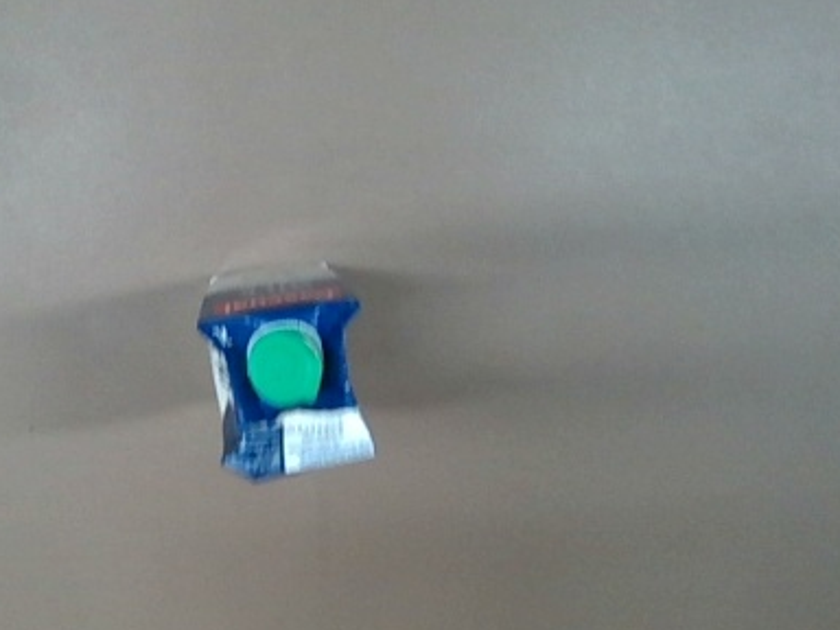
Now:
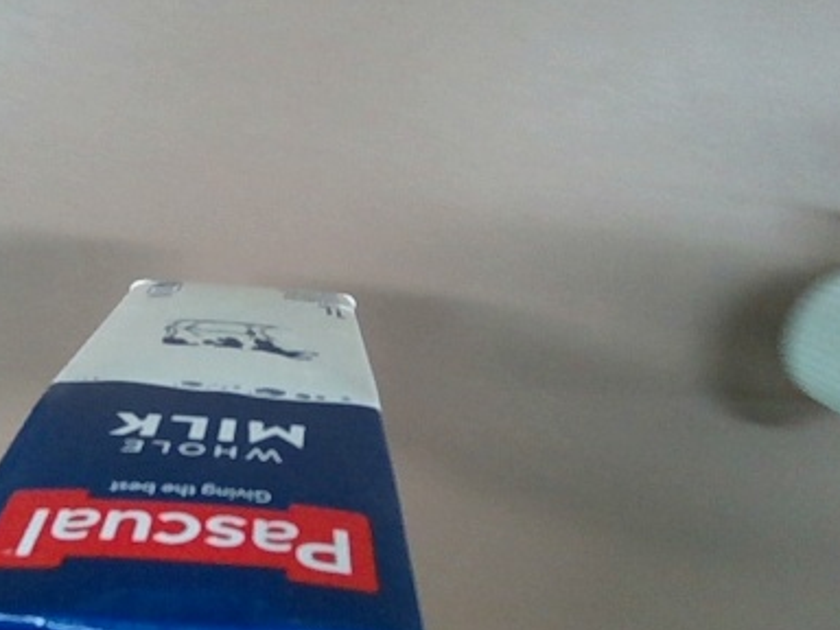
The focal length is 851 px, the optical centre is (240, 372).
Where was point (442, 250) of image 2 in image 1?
[691, 327]
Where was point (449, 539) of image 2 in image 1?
[738, 548]
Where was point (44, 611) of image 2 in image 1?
moved
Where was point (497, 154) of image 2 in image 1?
[719, 248]
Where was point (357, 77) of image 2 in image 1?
[606, 218]
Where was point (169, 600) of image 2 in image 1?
moved
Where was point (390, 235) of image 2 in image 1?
[650, 325]
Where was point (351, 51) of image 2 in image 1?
[598, 200]
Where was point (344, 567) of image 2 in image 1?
moved
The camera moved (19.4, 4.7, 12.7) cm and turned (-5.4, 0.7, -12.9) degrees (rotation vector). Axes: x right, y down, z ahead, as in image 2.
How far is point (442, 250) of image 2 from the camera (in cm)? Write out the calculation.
Match in image 1: (691, 327)
Lens distortion: small
Without the rotation = (691, 327) rotated by (5.4, -0.7, 12.9) degrees = (687, 348)
Parallax in x = 687 - 442 = 245 px
Pixels from centre = 687 - 240 = 447 px
Depth = (focal length * move right - pixels from centre * move ahead) / parallax = (851 * 19.4 - 447 * 12.7) / 245 = (16509.4 - 5676.9) / 245 = 10832.5 / 245 = 44.2 cm
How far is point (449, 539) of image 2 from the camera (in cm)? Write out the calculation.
Match in image 1: (738, 548)
Lens distortion: small
Without the rotation = (738, 548) rotated by (5.4, -0.7, 12.9) degrees = (673, 568)
Parallax in x = 673 - 449 = 224 px
Pixels from centre = 673 - 240 = 433 px
Depth = (focal length * move right - pixels from centre * move ahead) / parallax = (851 * 19.4 - 433 * 12.7) / 224 = (16509.4 - 5499.1) / 224 = 11010.3 / 224 = 49.2 cm
